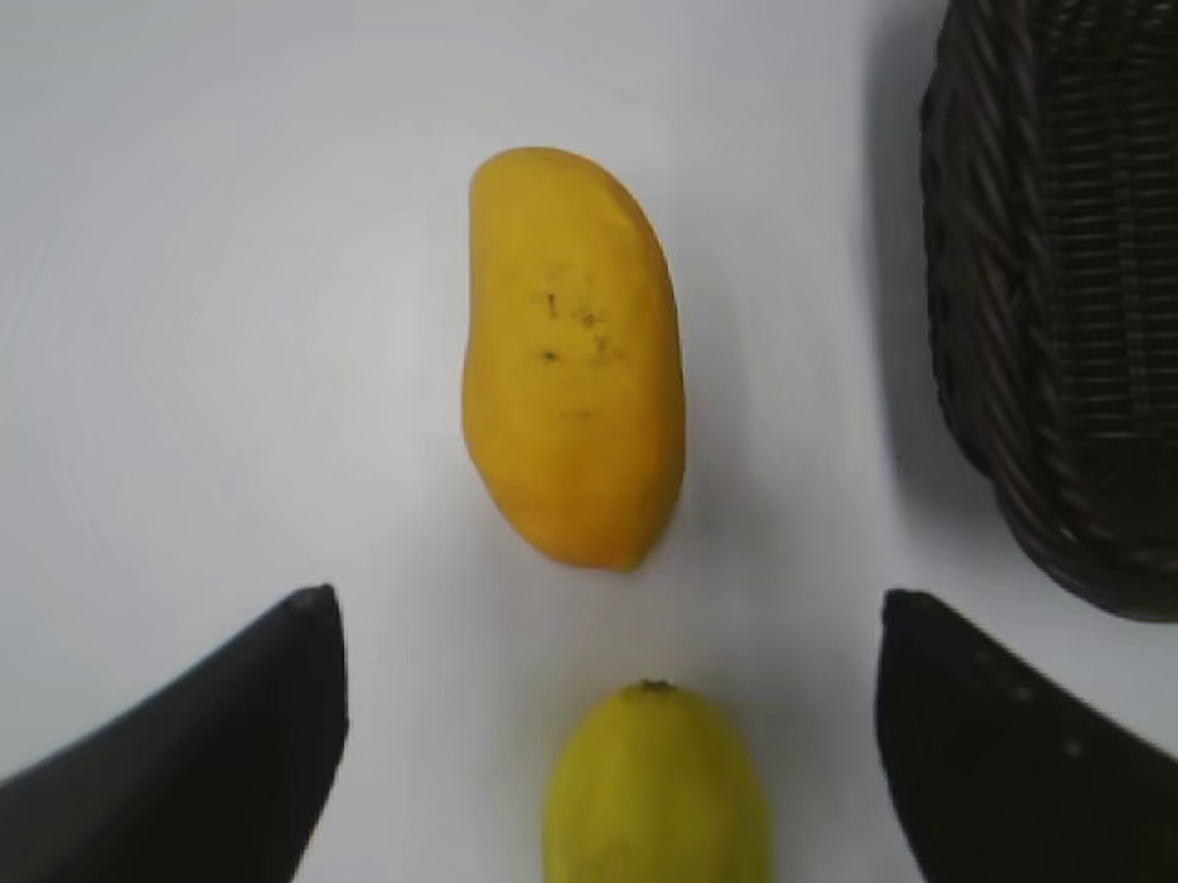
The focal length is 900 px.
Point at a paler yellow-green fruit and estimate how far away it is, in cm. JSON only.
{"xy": [658, 790], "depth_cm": 21.1}
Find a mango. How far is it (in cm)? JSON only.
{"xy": [573, 354], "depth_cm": 22.4}
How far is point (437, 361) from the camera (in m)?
0.279
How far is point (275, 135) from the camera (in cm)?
28.3
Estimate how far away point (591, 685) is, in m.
0.273
